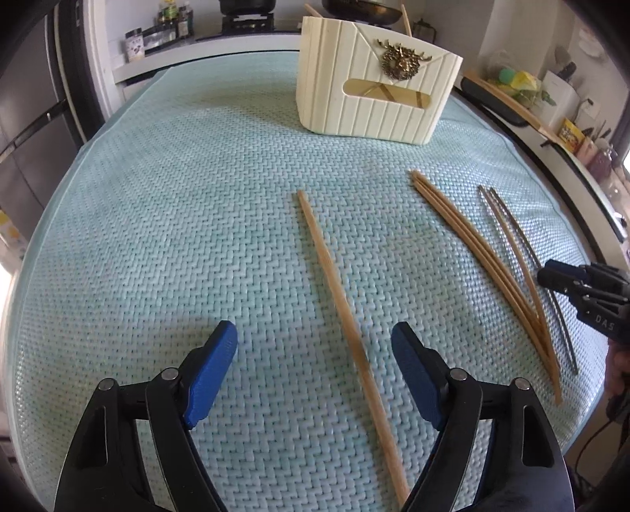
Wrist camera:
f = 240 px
Ranking the spot at pixel (x=116, y=342) and the spot at pixel (x=322, y=177) by distance from the camera, which comes out farther? Answer: the spot at pixel (x=322, y=177)
Estimate how far from the lens the spot at pixel (x=238, y=459) is. Give it in millimeters. Answer: 84 mm
Work out how much farther the spot at pixel (x=435, y=264) lies from the camera than the spot at pixel (x=123, y=379) does. Give it in millimeters. Answer: 60 mm
